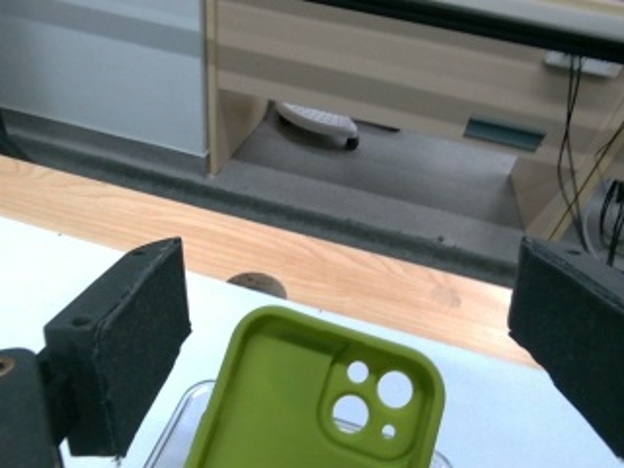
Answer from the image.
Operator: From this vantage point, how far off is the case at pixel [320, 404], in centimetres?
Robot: 15.0cm
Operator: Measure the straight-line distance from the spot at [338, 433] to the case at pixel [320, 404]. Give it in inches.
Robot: 0.5in
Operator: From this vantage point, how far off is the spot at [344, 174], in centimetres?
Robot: 169.3cm
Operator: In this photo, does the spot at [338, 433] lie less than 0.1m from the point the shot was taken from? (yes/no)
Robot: no
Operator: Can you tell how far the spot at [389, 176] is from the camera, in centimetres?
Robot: 173.0cm
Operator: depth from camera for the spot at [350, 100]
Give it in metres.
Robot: 1.270m
